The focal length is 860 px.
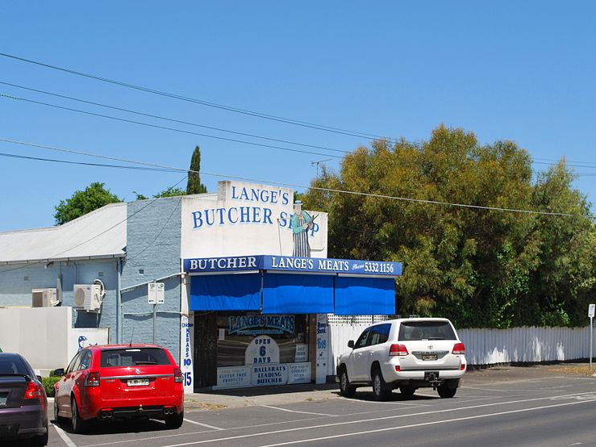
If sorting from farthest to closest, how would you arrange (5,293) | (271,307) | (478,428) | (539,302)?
1. (539,302)
2. (5,293)
3. (271,307)
4. (478,428)

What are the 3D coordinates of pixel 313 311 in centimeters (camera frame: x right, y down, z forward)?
(42, 238, 2328)

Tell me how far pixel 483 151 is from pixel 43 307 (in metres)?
17.2

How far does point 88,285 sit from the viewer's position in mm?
25375

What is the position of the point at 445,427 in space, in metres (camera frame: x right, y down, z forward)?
(2.59, 3.57, 15.04)

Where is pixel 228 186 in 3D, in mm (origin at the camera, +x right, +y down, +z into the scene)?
(-2005, -1061, 24793)

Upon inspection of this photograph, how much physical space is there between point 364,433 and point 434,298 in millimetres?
18172

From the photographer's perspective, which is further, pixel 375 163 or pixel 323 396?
pixel 375 163

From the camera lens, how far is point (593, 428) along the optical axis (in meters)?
14.5

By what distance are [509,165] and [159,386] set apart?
68.8 feet

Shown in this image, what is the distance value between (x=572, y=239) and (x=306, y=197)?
37.6ft

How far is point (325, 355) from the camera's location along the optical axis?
26.9 metres

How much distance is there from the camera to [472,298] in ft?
111

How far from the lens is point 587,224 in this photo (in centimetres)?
3669

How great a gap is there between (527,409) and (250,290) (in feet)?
25.3

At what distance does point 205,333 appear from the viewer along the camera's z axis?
2385cm

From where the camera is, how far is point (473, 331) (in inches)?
1329

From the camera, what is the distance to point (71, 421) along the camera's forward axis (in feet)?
55.5

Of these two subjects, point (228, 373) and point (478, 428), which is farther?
point (228, 373)

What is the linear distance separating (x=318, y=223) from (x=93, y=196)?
4396cm

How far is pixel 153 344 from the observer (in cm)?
1629

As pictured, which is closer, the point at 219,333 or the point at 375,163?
the point at 219,333

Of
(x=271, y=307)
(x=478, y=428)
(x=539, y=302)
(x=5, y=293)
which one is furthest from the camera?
(x=539, y=302)
